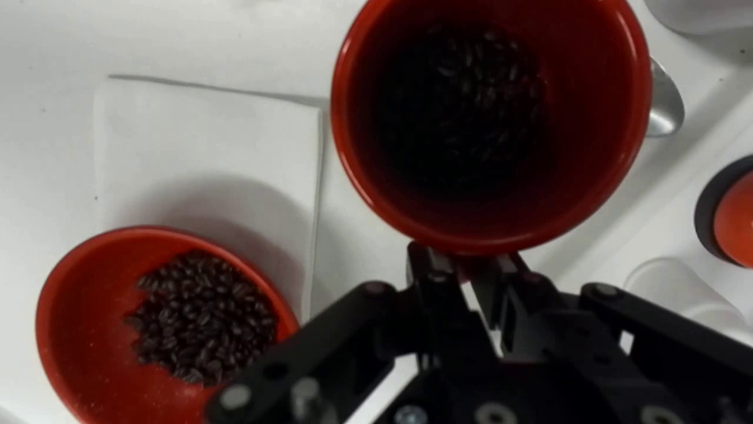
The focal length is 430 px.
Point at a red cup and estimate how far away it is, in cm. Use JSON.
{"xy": [497, 221], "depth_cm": 15.2}
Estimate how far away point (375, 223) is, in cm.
28.1
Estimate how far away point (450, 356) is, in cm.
8.9
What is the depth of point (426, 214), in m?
0.151
